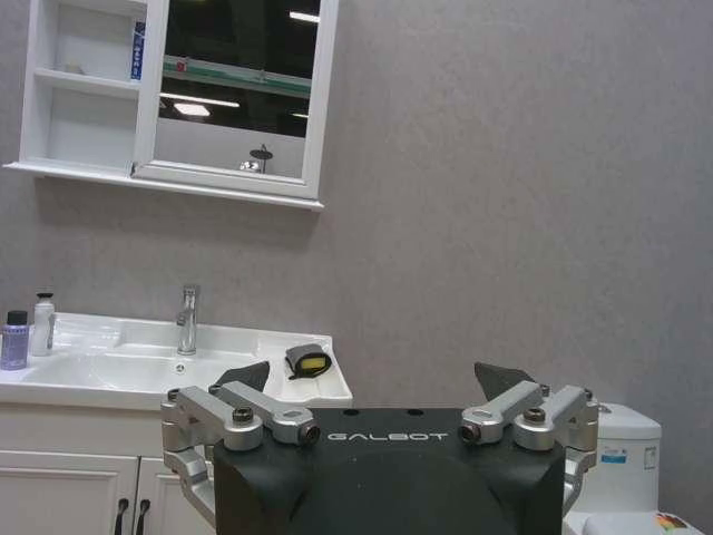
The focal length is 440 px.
Which is closest to the camera between the point at (158, 348) and the point at (531, 336)?
=> the point at (158, 348)
